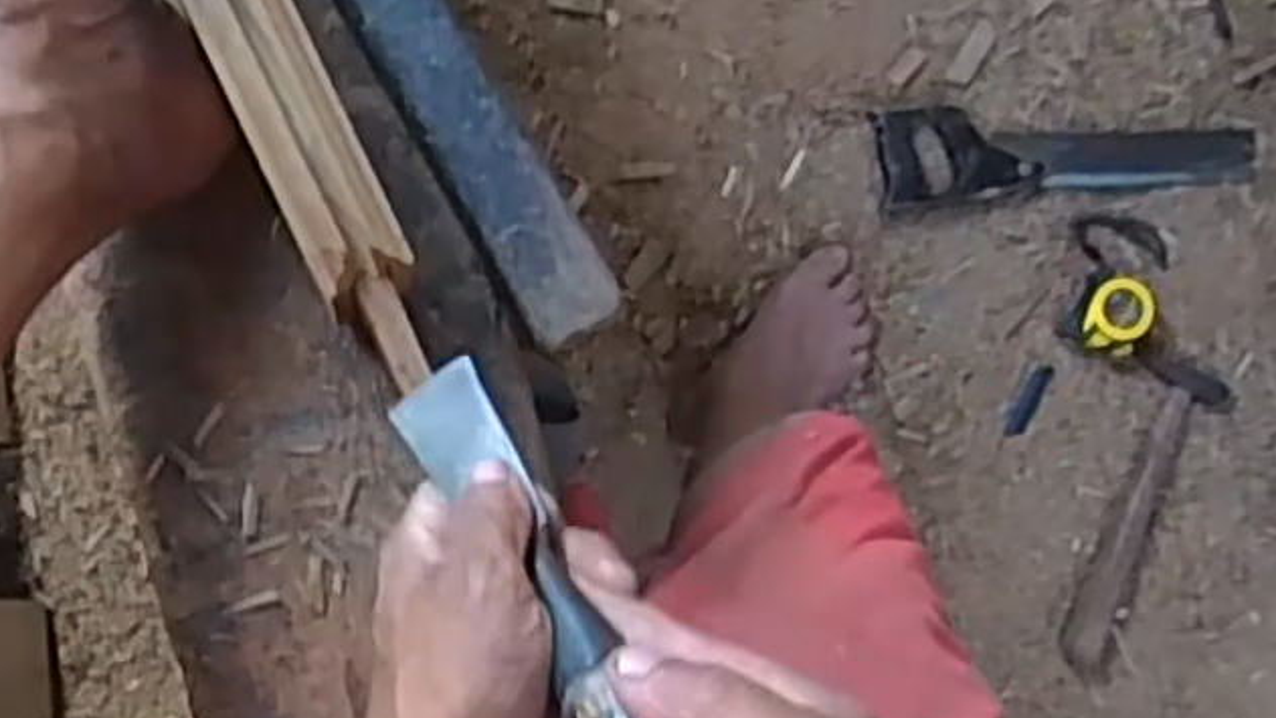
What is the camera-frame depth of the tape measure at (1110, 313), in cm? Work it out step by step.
Opposite edges: (1061, 331), (1158, 331)
Actual span across the line of sight ≈ 8.7 cm
Span in pixels = 1158 - 1061 = 97 px
Focal length ≈ 1370 px
Depth = focal length · actual span / span in pixels = 1370 · 8.7 / 97 = 122.9 cm
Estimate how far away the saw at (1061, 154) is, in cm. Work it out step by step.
Opposite edges: (879, 169), (1254, 132)
Actual span across the line of sight ≈ 34.0 cm
Span in pixels = √((1254 - 879)² + (169 - 132)²) = 377 px
Depth = focal length · actual span / span in pixels = 1370 · 34.0 / 377 = 123.6 cm
